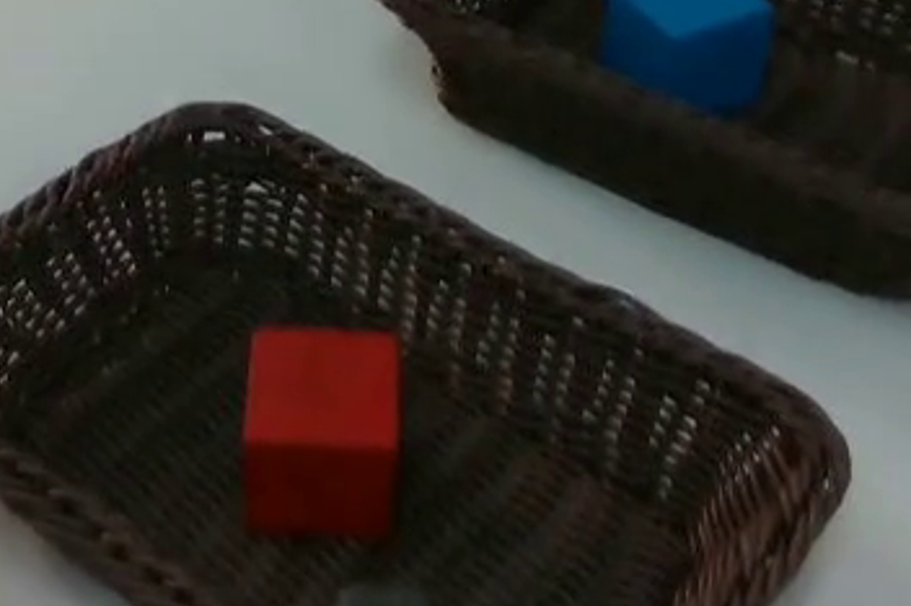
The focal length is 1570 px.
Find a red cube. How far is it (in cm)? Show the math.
Position in the image: (322, 392)
Opposite edges: (316, 532), (327, 331)
Size in pixels = √((327 − 316)² + (532 − 331)²) = 201 px
Physical size ≈ 6.7 cm
Depth = focal length × physical size ÷ size in pixels = 1570 × 6.7 ÷ 201 = 52.3 cm
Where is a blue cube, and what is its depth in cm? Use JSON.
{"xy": [692, 29], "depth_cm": 65.1}
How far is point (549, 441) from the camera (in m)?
0.559
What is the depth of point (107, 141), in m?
0.714
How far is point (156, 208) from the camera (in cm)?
61.9
